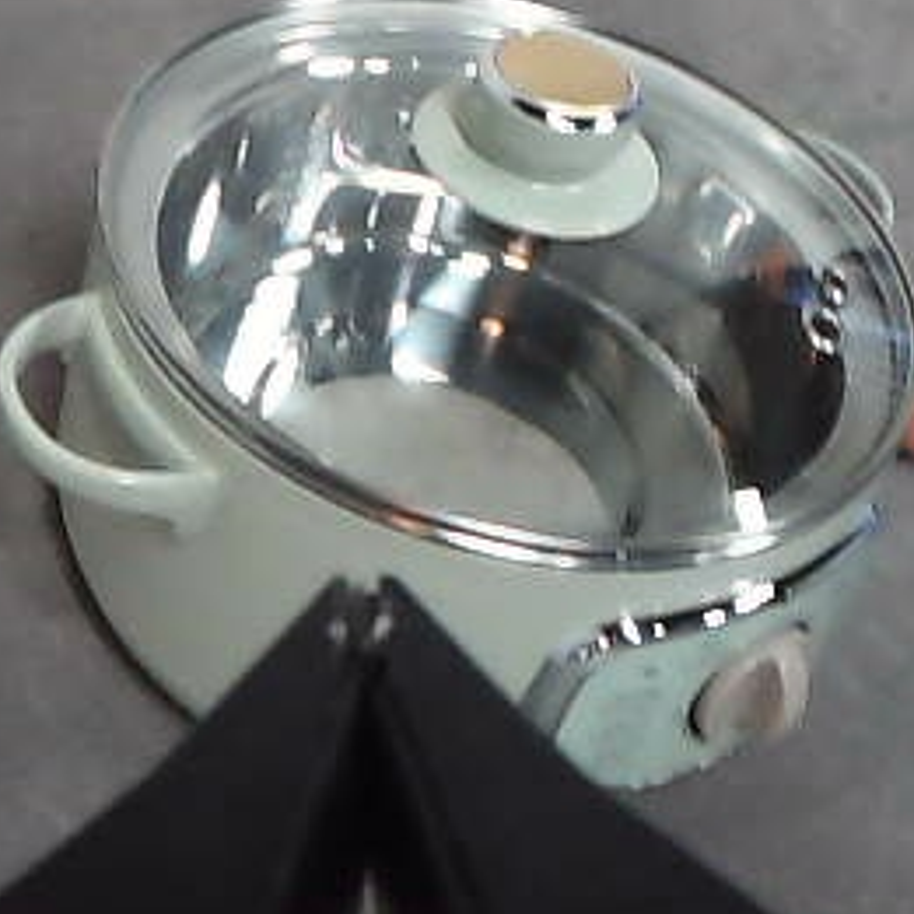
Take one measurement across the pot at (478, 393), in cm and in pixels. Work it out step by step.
Real span ≈ 21.3 cm
Opposite edges: (88, 256), (860, 542)
Apparent span = sqrt((860 - 88)^2 + (542 - 256)^2) = 823 px
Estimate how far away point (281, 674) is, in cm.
11.0
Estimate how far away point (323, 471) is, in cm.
37.4
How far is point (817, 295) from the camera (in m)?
0.48
